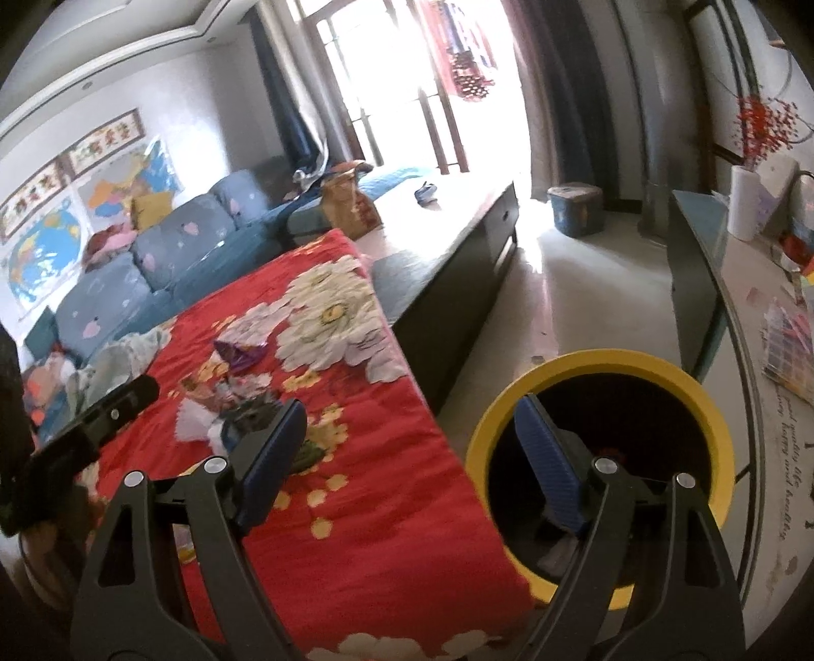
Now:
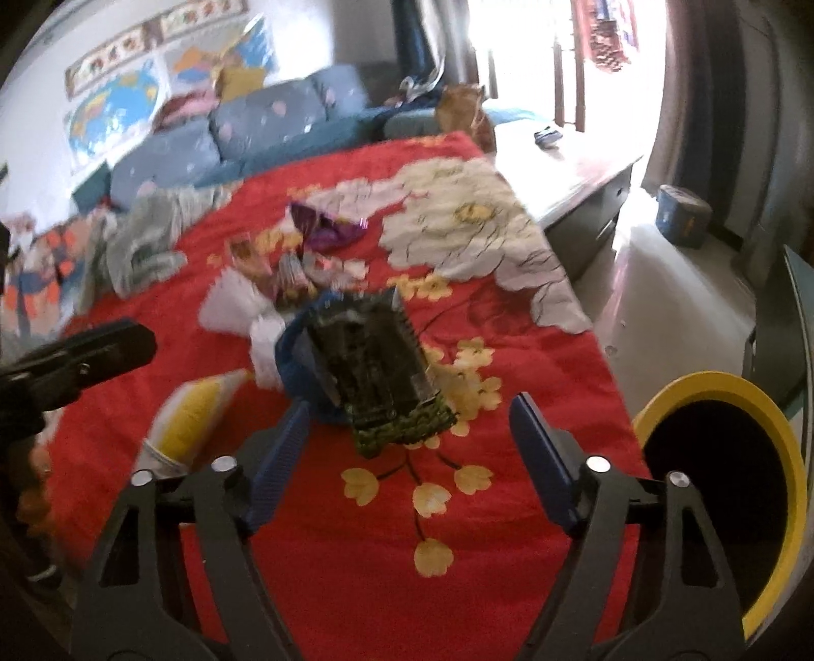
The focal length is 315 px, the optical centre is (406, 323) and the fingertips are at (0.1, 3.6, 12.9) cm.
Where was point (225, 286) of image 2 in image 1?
[186, 411]
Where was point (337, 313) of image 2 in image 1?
[242, 412]
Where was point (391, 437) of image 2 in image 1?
[291, 472]
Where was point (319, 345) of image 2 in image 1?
[239, 430]
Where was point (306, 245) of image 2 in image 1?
[229, 371]
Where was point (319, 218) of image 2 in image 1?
[234, 350]
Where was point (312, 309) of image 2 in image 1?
[231, 413]
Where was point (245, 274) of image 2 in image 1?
[197, 400]
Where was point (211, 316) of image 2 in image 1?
[183, 433]
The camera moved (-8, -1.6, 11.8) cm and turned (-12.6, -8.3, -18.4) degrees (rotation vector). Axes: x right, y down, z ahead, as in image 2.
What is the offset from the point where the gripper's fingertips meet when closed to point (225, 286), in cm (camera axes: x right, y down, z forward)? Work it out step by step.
Match in image 1: (186, 411)
Lens distortion: too large to triangulate
Depth by eye: about 22.4 cm
Right of the camera: about -14.7 cm
Down from the camera: about -3.0 cm
From the fingertips = (right, down, depth) - fingertips = (-14.7, -3.0, 22.4) - (0.1, 3.6, 12.9) = (-14.8, -6.6, 9.5) cm
Between the fingers? no
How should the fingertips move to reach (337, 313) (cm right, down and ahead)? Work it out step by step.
Match in image 1: (242, 412)
Lens distortion: too large to triangulate
Depth by eye: about 14.1 cm
Right of the camera = (x - centre x) * depth / focal length = (337 - 406) * 14.1 / 315 = -3.1 cm
Down from the camera = (y - centre y) * depth / focal length = (313 - 323) * 14.1 / 315 = -0.4 cm
From the fingertips = (right, down, depth) - fingertips = (-3.1, -0.4, 14.1) - (0.1, 3.6, 12.9) = (-3.2, -4.0, 1.2) cm
Between the fingers? no
